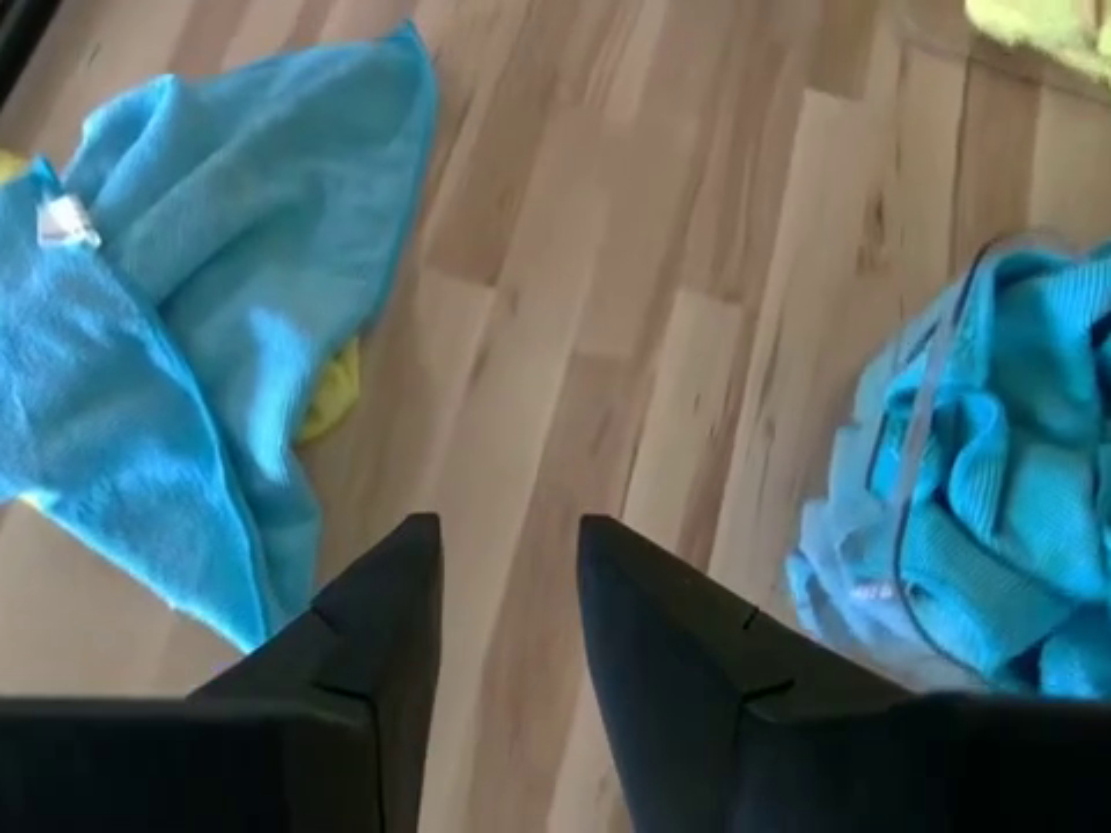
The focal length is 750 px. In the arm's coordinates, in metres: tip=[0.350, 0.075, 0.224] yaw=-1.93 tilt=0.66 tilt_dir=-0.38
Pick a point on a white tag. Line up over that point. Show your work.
White tag: pixel (65, 227)
Where the gripper would land: (466, 625)
Offset right in the image ≈ -0.170 m
Offset up in the image ≈ 0.159 m
Image right, in the arm's axes = (cos(yaw), sin(yaw)) = (cos(-1.93), sin(-1.93)) = (-0.352, -0.936)
Image up, in the arm's axes = (-sin(yaw), cos(yaw)) = (0.936, -0.352)
Move = offset right * image right + offset up * image up = -0.170 * (-0.352, -0.936) + 0.159 * (0.936, -0.352) = (0.209, 0.103) m
New position = tip + move = (0.350, 0.075) + (0.209, 0.103) = (0.559, 0.178) m
Length of the move = sqrt(0.209^2 + 0.103^2) = 0.233 m
Lined up before the move (within 0.02 m)? 0.233 >= 0.02, so no
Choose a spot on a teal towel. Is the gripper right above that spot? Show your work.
Teal towel: pixel (123, 355)
Where the gripper would land: (466, 625)
Offset right in the image ≈ -0.144 m
Offset up in the image ≈ 0.106 m
Image right, in the arm's axes = (cos(yaw), sin(yaw)) = (cos(-1.93), sin(-1.93)) = (-0.352, -0.936)
Image up, in the arm's axes = (-sin(yaw), cos(yaw)) = (0.936, -0.352)
Move = offset right * image right + offset up * image up = -0.144 * (-0.352, -0.936) + 0.106 * (0.936, -0.352) = (0.150, 0.097) m
New position = tip + move = (0.350, 0.075) + (0.150, 0.097) = (0.500, 0.172) m
Length of the move = sqrt(0.150^2 + 0.097^2) = 0.179 m
Lined up (within 0.02 m)? 0.179 >= 0.02, so no
